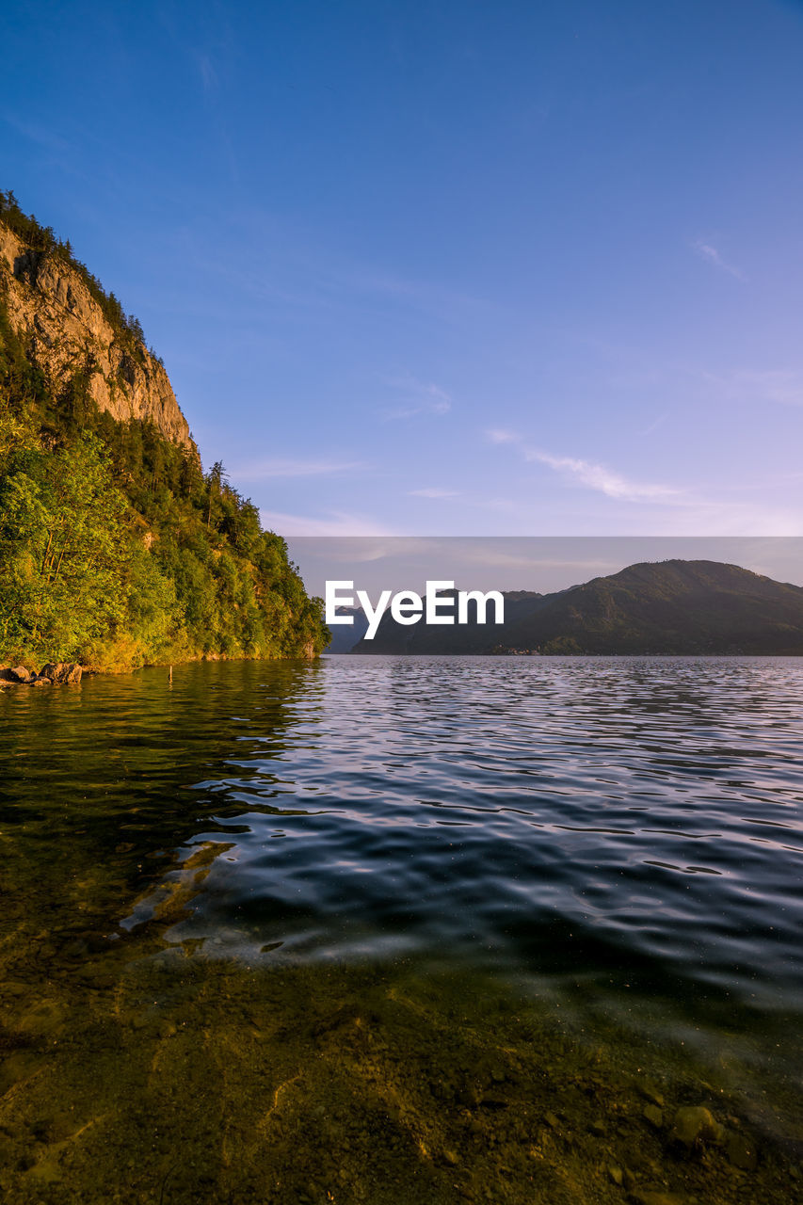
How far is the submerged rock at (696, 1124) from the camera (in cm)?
349.6
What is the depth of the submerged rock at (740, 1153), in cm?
332.4
